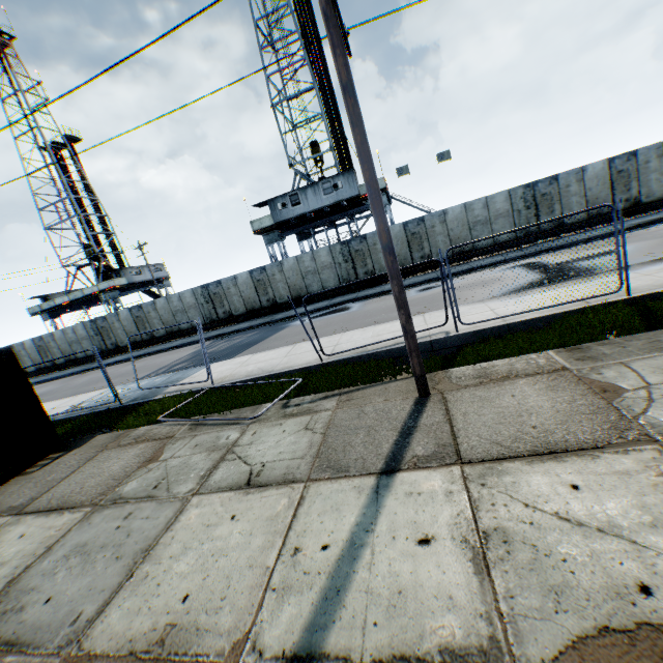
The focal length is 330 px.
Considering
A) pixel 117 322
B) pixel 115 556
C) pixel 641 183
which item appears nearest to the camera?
pixel 115 556

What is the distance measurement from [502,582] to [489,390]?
3.27 m

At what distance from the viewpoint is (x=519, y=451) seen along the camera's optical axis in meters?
3.98

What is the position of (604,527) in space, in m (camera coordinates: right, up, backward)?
(2.34, -1.68, -2.84)

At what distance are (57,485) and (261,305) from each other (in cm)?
1801

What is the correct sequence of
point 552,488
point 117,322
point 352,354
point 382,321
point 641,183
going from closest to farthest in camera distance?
point 552,488 < point 352,354 < point 382,321 < point 641,183 < point 117,322

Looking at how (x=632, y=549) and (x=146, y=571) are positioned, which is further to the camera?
(x=146, y=571)

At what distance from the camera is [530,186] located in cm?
1880

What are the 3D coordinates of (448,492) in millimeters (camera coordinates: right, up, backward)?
(1300, -1797, -3697)

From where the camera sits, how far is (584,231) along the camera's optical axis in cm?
1838

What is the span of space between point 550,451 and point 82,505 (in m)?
7.35

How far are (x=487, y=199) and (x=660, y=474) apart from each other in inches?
770

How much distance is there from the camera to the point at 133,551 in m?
4.28

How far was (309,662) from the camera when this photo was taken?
2525 mm

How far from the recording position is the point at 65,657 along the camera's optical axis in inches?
124

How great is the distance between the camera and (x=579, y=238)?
54.6ft

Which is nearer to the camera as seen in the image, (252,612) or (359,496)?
(252,612)

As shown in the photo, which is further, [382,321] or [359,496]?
[382,321]

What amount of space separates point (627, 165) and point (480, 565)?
2339cm

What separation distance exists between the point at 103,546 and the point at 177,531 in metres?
1.15

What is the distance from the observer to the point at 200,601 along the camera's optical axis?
3299 millimetres

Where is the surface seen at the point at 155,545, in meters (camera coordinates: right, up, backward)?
(-2.26, -2.75, -4.26)

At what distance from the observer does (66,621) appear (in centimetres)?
354
